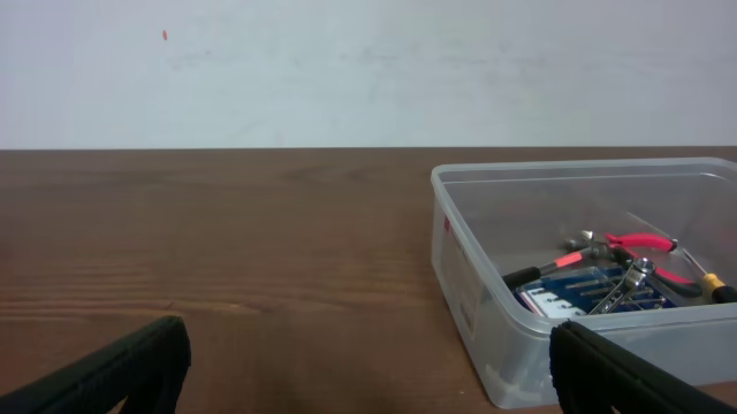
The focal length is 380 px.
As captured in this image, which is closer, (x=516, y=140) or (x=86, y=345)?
(x=86, y=345)

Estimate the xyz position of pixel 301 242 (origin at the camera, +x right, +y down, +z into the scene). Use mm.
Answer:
(-74, 37, 400)

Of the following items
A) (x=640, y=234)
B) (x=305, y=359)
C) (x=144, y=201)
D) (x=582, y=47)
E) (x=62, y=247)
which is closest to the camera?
(x=305, y=359)

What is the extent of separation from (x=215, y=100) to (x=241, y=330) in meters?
0.391

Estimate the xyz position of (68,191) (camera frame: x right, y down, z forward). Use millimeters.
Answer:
(-386, -21, 472)

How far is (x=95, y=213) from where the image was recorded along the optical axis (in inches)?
16.98

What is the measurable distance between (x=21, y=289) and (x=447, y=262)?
14.69 inches

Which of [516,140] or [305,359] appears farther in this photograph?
[516,140]

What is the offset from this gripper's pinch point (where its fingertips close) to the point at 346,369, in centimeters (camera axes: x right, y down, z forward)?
(-1.7, 8.5, 17.7)

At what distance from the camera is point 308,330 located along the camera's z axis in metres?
0.300

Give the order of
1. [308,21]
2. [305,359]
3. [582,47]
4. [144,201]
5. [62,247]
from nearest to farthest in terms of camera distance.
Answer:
[305,359]
[62,247]
[144,201]
[308,21]
[582,47]

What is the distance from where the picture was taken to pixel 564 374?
8.9 centimetres

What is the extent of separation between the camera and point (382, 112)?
1.900ft

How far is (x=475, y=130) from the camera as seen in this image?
1.996 feet

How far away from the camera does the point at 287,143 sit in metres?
0.598

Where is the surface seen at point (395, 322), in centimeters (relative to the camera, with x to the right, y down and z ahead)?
(2.0, 9.5, 31.0)

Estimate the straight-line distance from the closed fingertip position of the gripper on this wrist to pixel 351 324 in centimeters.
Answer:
22.2

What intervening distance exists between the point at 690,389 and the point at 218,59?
593mm

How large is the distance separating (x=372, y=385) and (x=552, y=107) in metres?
0.530

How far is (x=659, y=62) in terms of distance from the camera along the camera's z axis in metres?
0.580

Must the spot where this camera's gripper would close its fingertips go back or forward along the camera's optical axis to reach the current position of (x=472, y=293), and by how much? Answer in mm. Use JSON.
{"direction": "forward", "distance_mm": 153}

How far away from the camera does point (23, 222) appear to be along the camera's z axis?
41.1cm

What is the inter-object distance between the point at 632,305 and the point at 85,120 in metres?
0.729

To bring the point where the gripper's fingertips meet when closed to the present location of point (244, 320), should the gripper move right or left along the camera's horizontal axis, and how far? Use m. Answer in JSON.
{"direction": "left", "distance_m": 0.103}

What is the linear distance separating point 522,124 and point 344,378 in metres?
0.506

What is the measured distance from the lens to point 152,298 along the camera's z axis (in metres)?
0.323

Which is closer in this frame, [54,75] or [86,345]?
[86,345]
